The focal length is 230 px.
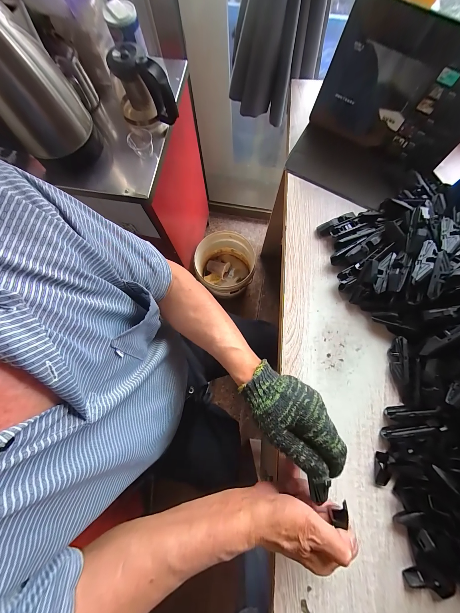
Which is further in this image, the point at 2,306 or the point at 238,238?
the point at 238,238

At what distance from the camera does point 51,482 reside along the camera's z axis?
0.617 ft

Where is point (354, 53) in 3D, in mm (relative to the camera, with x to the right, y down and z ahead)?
(211, -427, 382)

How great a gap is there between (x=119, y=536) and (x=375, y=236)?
21.69 inches

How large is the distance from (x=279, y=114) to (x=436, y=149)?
1.152 ft

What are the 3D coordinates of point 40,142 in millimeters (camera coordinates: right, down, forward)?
(-362, -314, 433)

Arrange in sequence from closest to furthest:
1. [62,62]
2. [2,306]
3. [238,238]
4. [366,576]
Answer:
[2,306]
[366,576]
[62,62]
[238,238]

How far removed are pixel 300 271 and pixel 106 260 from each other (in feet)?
0.990

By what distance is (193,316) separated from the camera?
0.349m

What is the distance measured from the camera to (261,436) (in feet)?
3.318

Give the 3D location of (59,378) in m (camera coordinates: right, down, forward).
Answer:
(-0.135, 0.057, 0.180)

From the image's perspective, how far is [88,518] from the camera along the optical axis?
9.42 inches

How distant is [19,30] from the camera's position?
334 mm

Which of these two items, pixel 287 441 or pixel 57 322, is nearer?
pixel 57 322

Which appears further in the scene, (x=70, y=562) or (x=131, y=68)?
(x=131, y=68)

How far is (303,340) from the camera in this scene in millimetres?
376

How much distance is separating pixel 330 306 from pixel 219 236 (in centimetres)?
72.3

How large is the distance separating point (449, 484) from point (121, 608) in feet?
1.322

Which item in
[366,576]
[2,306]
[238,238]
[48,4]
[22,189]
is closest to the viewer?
[2,306]

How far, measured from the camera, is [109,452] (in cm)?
24.5

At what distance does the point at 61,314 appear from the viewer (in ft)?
0.648

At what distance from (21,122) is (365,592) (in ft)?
2.952

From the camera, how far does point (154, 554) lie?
9.74 inches
